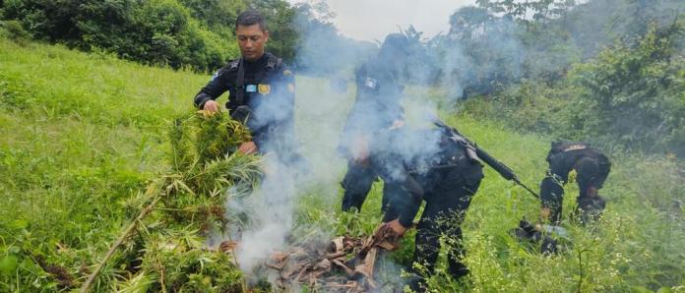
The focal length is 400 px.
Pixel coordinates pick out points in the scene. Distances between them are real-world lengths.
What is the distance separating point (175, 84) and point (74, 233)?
7416 millimetres

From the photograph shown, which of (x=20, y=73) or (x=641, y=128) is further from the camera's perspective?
(x=641, y=128)

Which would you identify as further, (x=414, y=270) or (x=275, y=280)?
(x=414, y=270)

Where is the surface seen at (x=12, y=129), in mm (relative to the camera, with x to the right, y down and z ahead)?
(-3686, -192, 4457)

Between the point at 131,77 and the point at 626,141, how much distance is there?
1136 cm

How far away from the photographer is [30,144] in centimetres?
406

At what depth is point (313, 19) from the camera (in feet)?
15.6

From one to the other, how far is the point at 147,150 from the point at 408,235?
121 inches

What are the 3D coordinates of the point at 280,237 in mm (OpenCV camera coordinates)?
(-416, 605, 2654)

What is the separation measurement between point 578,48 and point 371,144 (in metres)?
11.9

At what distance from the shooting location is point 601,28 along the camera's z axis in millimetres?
12859

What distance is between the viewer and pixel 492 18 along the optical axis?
621 centimetres

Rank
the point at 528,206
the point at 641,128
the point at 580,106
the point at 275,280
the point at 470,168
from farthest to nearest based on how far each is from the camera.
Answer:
the point at 580,106 > the point at 641,128 > the point at 528,206 > the point at 470,168 > the point at 275,280

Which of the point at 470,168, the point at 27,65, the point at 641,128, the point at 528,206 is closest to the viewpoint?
the point at 470,168

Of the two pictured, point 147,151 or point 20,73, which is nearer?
point 147,151

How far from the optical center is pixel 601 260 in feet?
6.86

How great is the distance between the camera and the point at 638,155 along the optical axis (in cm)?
849

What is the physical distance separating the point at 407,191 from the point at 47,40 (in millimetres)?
14540

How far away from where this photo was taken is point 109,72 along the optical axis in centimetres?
897

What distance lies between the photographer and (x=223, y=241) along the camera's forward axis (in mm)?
2289

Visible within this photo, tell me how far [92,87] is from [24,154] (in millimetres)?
3895

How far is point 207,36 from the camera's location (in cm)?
1708

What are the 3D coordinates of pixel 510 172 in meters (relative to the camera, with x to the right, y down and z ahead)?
(1.44, 0.22, 3.43)
